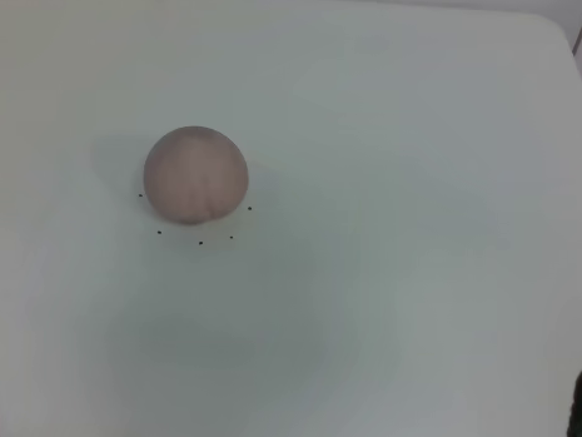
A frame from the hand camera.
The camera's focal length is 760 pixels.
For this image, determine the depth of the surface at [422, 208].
21.1 in

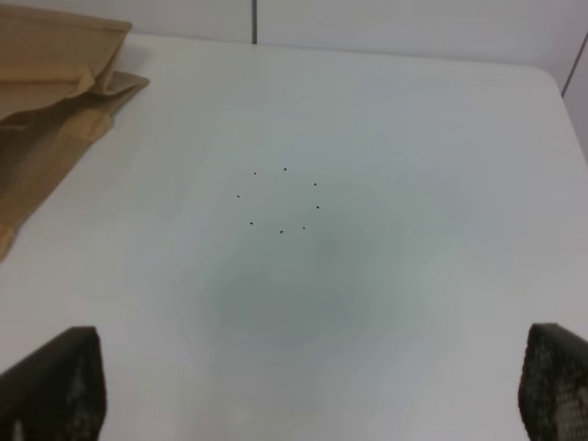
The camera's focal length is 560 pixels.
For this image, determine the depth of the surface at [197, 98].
24.6 in

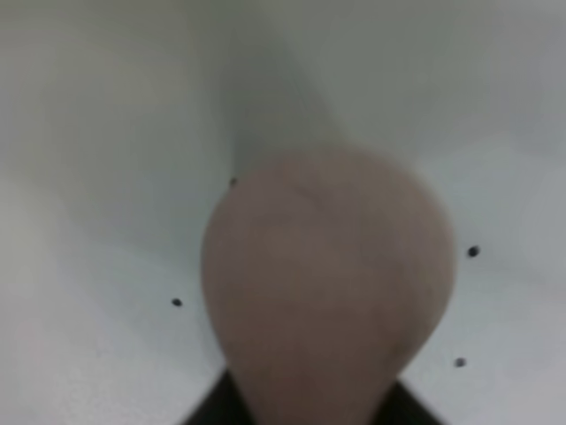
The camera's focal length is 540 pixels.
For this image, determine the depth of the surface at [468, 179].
5.4 in

